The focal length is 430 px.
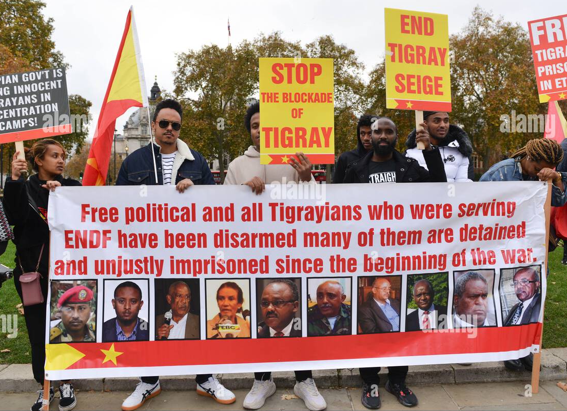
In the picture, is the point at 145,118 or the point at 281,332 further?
the point at 145,118

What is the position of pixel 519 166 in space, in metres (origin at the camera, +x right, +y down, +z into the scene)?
(2.07, -0.34, 3.66)

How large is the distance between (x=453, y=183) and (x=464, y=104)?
25.9 m

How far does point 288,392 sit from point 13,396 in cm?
232

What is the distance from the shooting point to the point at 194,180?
140 inches

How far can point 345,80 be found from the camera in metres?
26.1

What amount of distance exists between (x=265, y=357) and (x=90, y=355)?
1.27 metres

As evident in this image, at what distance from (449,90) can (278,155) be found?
1619 mm

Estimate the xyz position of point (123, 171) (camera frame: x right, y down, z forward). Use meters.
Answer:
(-1.33, -0.29, 3.59)

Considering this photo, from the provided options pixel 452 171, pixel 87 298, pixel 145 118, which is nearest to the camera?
pixel 87 298

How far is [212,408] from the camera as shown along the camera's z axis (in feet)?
11.0

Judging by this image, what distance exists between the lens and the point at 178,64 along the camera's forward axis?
86.8 ft

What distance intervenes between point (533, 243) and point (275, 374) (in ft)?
8.00

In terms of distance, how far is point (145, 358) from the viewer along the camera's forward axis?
10.3ft

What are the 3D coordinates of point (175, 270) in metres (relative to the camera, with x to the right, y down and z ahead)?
(-0.80, 0.48, 3.15)

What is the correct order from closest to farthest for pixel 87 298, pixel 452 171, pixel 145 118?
pixel 87 298
pixel 452 171
pixel 145 118

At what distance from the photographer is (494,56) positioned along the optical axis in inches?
996

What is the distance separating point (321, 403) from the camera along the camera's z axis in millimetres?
3267

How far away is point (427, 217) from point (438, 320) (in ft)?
2.72

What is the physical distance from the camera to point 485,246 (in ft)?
10.9

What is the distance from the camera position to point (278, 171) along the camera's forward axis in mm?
3514

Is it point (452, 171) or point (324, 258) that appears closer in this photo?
point (324, 258)
